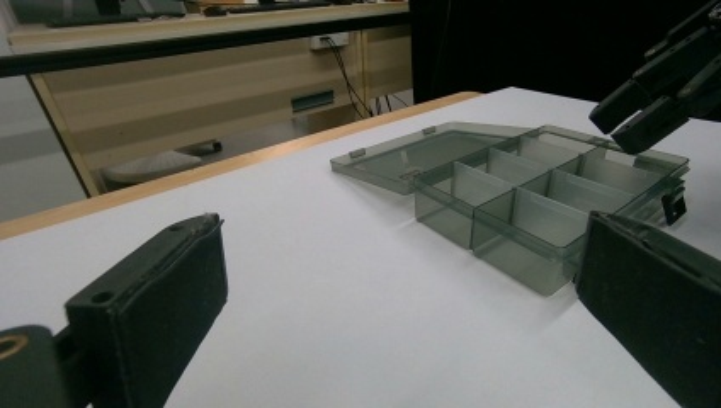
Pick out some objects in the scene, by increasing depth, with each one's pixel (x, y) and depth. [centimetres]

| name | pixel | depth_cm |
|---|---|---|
| gray transparent compartment box | [519, 199] | 27.7 |
| white power outlet | [323, 41] | 146.4 |

